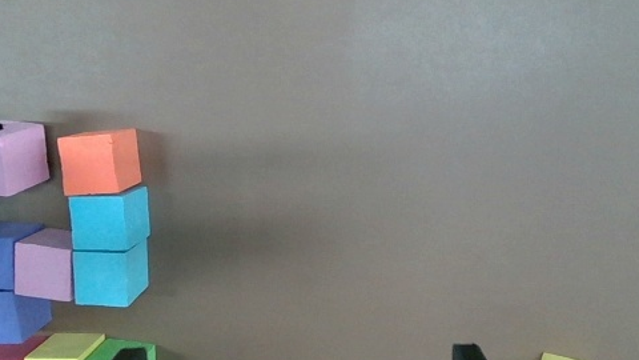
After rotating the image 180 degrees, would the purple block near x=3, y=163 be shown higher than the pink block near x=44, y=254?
No.

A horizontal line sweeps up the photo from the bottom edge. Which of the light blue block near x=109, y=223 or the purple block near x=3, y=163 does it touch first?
The light blue block.

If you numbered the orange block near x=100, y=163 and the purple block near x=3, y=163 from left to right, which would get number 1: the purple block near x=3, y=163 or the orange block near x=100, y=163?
The purple block.

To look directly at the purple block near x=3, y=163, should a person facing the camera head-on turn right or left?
Right.

